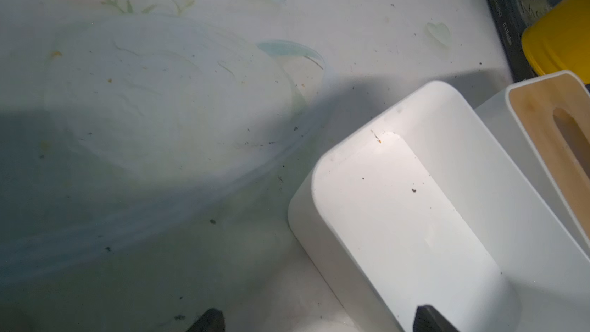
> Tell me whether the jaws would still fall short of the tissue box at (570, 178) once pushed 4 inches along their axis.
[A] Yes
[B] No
[B] No
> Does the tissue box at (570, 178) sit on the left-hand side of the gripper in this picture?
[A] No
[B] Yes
[A] No
